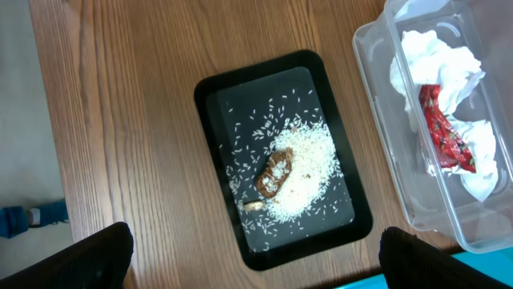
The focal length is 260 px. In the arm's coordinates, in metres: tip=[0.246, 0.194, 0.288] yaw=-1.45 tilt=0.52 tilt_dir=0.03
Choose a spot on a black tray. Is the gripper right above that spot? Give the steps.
Black tray: at (234, 92)
Spot straight below the gripper: (247, 180)
Offset right in the image ~ -0.019 m
Offset up in the image ~ 0.130 m
Image right, in the arm's axes = (cos(yaw), sin(yaw)) = (cos(-1.45), sin(-1.45)) = (0.121, -0.993)
Image up, in the arm's axes = (-sin(yaw), cos(yaw)) = (0.993, 0.121)
Move = offset right * image right + offset up * image up = -0.019 * (0.121, -0.993) + 0.130 * (0.993, 0.121) = (0.127, 0.035) m
Target = tip + move = (0.246, 0.194) + (0.127, 0.035) = (0.373, 0.229) m
Length of the move = sqrt(0.127**2 + 0.035**2) = 0.132 m
Lined up (within 0.02 m)? 0.132 >= 0.02, so no
